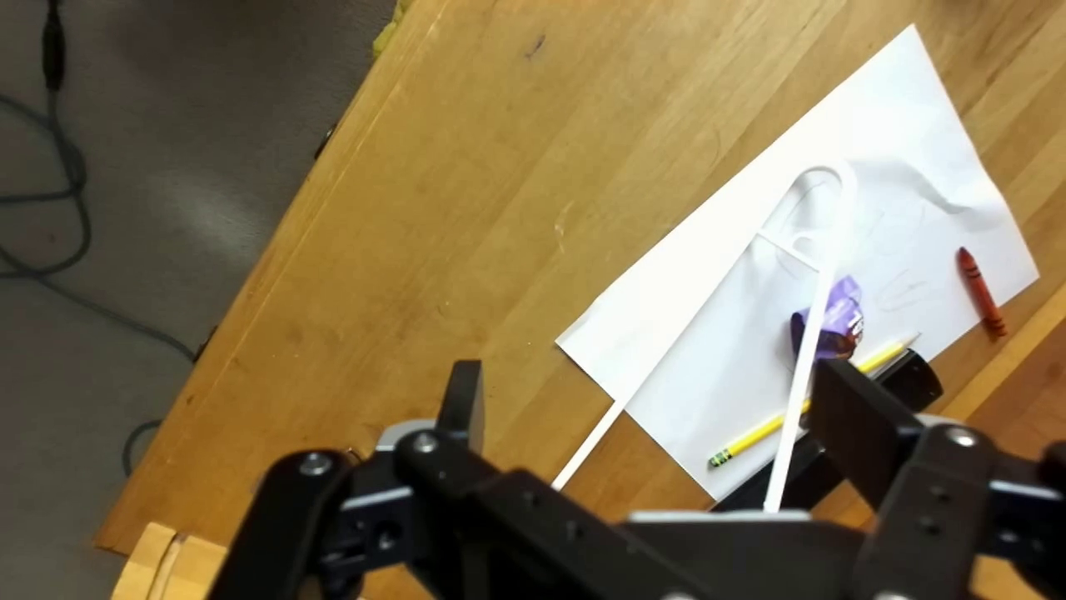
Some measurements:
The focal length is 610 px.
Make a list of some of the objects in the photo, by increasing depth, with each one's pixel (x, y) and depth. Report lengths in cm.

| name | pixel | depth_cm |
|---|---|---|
| purple candy wrapper | [840, 334] | 37.4 |
| white paper sheet | [693, 336] | 40.5 |
| red crayon | [988, 311] | 42.5 |
| yellow pencil | [889, 352] | 42.6 |

